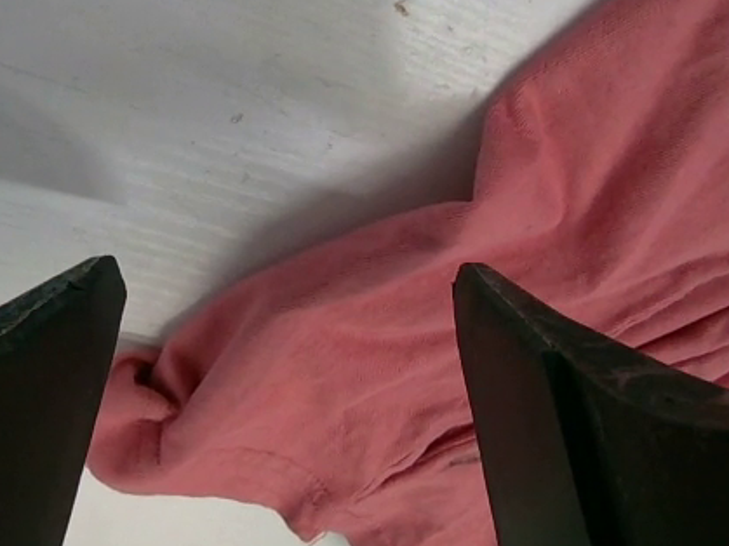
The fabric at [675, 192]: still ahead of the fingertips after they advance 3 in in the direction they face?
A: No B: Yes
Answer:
A
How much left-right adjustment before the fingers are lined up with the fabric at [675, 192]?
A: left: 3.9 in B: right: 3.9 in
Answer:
B
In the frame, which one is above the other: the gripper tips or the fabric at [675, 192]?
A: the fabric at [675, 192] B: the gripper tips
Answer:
A
